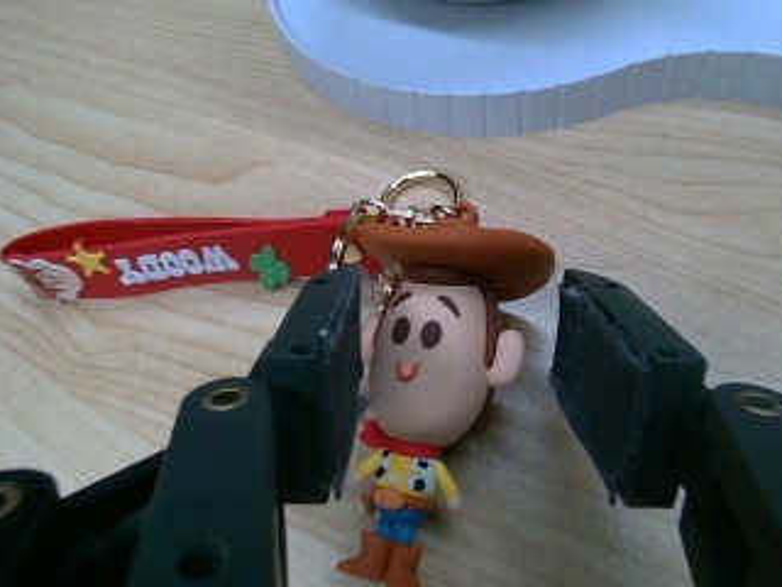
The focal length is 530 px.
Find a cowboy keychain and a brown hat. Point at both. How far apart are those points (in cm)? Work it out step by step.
Cowboy keychain: pixel (441, 353), depth ~ 9.8 cm
Brown hat: pixel (494, 255), depth ~ 9.7 cm
Gap across the image ~ 2.0 cm
Depth gap = 9.8 - 9.7 = 0.1 cm
Distance = sqrt(gap across the image**2 + depth gap**2) = sqrt(2.0**2 + 0.1**2) = 2.0 cm
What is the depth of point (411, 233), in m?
0.099
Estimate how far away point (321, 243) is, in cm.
12.7
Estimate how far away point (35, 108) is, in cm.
20.2
